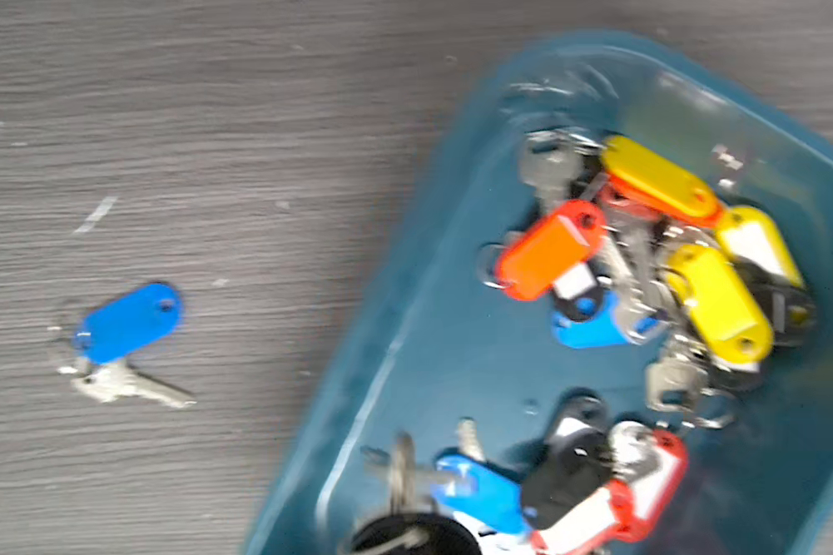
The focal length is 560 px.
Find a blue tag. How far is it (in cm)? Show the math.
Pixel: (137, 319)
Edges: (75, 350), (179, 298)
Apparent span = √((179 - 75)² + (350 - 298)²) = 116 px
True span ≈ 5.1 cm
Distance = focal length · true span / apparent span = 560 · 5.1 / 116 = 24.6 cm
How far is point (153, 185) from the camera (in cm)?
24.6
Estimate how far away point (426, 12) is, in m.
0.237
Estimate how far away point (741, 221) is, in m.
0.218
